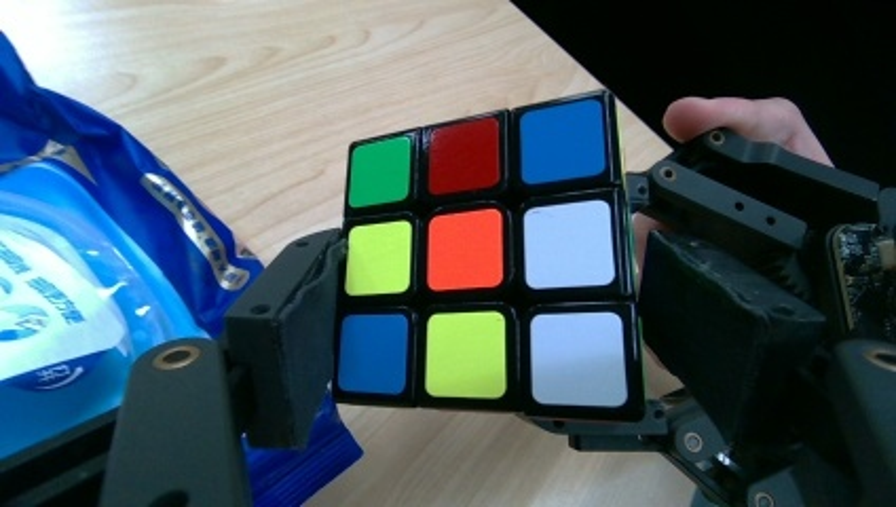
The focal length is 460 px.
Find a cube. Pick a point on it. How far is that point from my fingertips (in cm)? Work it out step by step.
Where the fingertips would meet: pixel (488, 261), depth ≈ 11.2 cm
Cube: pixel (487, 263), depth ≈ 9.3 cm
Ahead = object depth − fingertip depth = 9.3 − 11.2 = -1.9 cm
Right of the fingertips ≈ -0.2 cm
Down from the fingertips ≈ 0.0 cm
Total distance = √(ahead² + right² + down²) = √((-1.9)² + (-0.2)² + 0.0²) = 1.9 cm
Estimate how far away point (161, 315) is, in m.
0.159
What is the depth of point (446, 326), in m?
0.092
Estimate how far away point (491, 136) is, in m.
0.102
